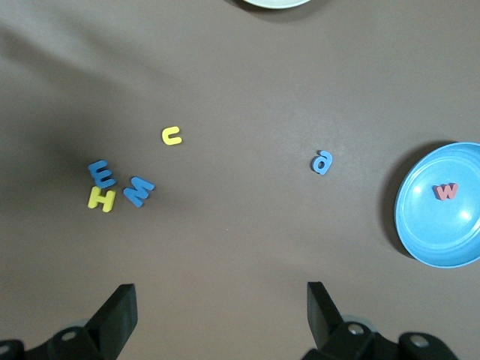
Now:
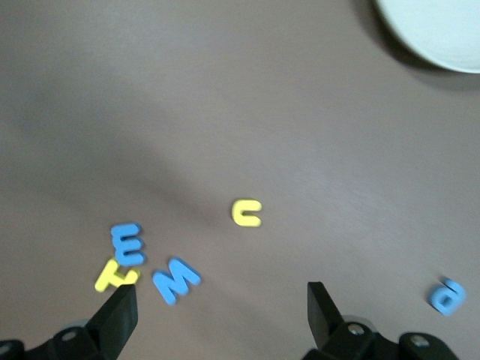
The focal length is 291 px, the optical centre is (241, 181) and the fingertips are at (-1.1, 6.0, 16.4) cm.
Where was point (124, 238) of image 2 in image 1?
[98, 170]
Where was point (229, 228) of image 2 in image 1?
[163, 148]
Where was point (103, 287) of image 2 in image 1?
[94, 205]
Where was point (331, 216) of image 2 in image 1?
[229, 125]
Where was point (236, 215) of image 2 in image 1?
[165, 139]
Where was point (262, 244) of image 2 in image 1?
[188, 155]
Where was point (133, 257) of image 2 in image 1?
[107, 181]
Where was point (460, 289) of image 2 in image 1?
[328, 154]
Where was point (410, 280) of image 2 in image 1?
[295, 156]
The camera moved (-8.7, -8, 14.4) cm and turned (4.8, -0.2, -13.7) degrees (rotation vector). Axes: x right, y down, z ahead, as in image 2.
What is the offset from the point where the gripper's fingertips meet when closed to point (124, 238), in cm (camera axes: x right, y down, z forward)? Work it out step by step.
In image 1: (98, 170)
Lens distortion: small
Without the rotation = (98, 170) rotated by (-4.8, 0.2, 13.7) degrees = (104, 161)
Shift in y = 161 − 238 = -77 px
Pixels from centre = 161 − 181 = -20 px
Depth = (focal length × move down − pixels from centre × move ahead) ÷ shift = (291 × (-8) − (-20) × 14.4) ÷ (-77) = (-2328 − (-288)) ÷ (-77) = -2040 ÷ (-77) = 26.5 cm
Right of the camera ≈ -10.8 cm
Down from the camera ≈ 5.3 cm
Offset = (right, down, depth) − fingertips = (-10.8, 5.3, 26.5) − (-1.1, 6.0, 16.4) = (-9.7, -0.7, 10.1) cm
Is that point where the fingertips would close? no
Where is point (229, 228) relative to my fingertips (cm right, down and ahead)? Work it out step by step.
In image 1: (163, 148)
Lens distortion: small
Without the rotation = (163, 148) rotated by (-4.8, 0.2, 13.7) degrees = (172, 155)
Shift in y = 155 − 228 = -73 px
Pixels from centre = 155 − 181 = -26 px
Depth = (focal length × move down − pixels from centre × move ahead) ÷ shift = (291 × (-8) − (-26) × 14.4) ÷ (-73) = (-2328 − (-374.4)) ÷ (-73) = -1953.6 ÷ (-73) = 26.8 cm
Right of the camera = (x − centre x) × depth ÷ focal length = (229 − 241) × 26.8 ÷ 291 = -1.1 cm
Down from the camera = (y − centre y) × depth ÷ focal length = (228 − 181) × 26.8 ÷ 291 = 4.3 cm
Offset = (right, down, depth) − fingertips = (-1.1, 4.3, 26.8) − (-1.1, 6.0, 16.4) = (0.0, -1.7, 10.4) cm
Is that point where the fingertips would close? no
